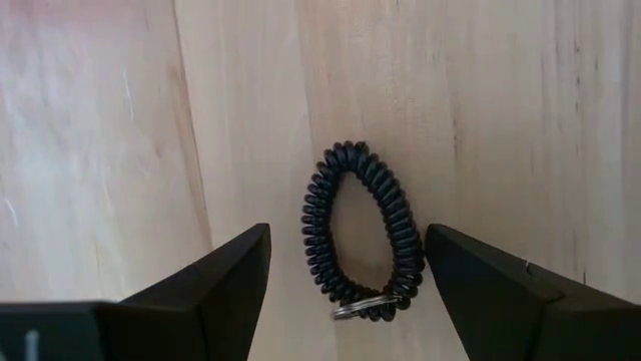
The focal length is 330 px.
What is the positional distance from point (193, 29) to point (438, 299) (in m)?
0.13

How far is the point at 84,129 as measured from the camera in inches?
5.27

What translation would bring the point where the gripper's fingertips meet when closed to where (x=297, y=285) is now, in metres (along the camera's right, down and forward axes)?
(-0.020, 0.019, 0.013)

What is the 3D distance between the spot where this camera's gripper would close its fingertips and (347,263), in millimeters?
10

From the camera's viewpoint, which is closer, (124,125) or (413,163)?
(413,163)

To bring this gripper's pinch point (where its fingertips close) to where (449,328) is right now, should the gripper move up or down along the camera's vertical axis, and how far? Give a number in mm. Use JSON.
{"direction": "down", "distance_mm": 31}

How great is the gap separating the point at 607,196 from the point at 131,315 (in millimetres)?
124

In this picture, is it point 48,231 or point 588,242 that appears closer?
point 588,242

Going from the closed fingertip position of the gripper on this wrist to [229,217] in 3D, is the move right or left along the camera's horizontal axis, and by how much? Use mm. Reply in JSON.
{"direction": "left", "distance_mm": 46}

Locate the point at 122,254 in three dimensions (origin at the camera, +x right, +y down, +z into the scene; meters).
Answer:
(-0.086, 0.030, 0.138)

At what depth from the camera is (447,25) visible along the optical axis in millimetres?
100

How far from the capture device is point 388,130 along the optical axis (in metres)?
0.11

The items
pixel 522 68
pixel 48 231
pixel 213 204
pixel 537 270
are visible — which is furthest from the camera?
pixel 48 231

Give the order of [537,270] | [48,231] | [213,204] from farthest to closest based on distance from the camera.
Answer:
1. [48,231]
2. [213,204]
3. [537,270]

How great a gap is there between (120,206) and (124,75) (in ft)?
0.17

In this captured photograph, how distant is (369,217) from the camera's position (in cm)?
11.1

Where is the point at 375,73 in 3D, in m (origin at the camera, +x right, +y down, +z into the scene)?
(0.017, -0.036, 0.106)

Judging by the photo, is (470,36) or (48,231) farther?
(48,231)

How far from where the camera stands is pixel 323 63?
0.11 metres

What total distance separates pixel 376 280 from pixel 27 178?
0.16m

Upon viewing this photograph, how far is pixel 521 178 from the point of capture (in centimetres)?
10.1

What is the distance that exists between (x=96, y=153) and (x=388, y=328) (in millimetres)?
136

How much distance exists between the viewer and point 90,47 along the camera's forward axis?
0.13 meters

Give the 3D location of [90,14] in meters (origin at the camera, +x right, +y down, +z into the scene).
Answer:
(-0.091, -0.066, 0.126)

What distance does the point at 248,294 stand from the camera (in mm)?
82

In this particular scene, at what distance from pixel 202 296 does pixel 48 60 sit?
13.7cm

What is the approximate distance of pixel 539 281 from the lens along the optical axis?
67 millimetres
